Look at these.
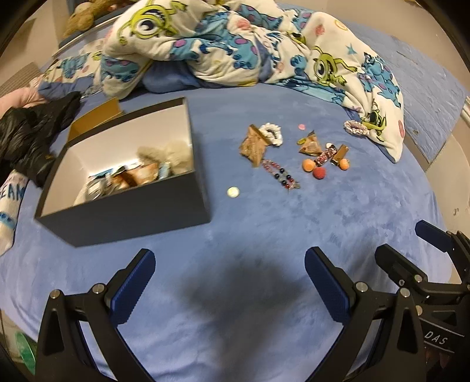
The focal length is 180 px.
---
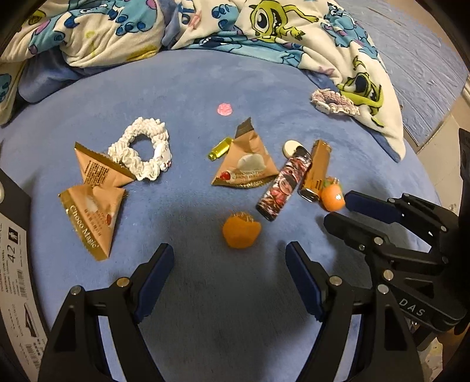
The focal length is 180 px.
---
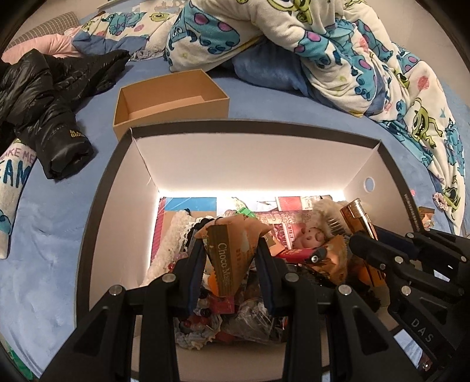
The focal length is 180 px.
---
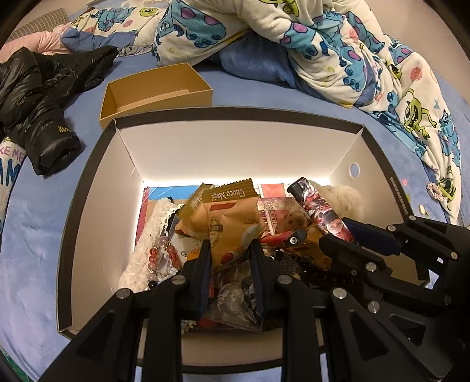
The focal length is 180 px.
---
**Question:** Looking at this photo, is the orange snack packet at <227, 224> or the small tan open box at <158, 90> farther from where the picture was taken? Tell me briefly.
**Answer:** The small tan open box, by depth.

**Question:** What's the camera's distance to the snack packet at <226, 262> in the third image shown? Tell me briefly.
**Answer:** Its depth is about 90 mm.

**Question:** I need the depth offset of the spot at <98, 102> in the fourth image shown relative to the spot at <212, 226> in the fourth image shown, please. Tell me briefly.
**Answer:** I'd say 267 mm.

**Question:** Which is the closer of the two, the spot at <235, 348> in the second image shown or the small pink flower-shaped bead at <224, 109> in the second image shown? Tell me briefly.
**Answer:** Looks like the spot at <235, 348> in the second image shown.

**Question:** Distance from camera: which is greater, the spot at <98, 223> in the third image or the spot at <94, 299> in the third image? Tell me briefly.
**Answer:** Farther: the spot at <98, 223> in the third image

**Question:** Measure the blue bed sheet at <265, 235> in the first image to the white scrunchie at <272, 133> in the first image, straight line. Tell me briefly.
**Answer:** Around 244 mm, point to point.

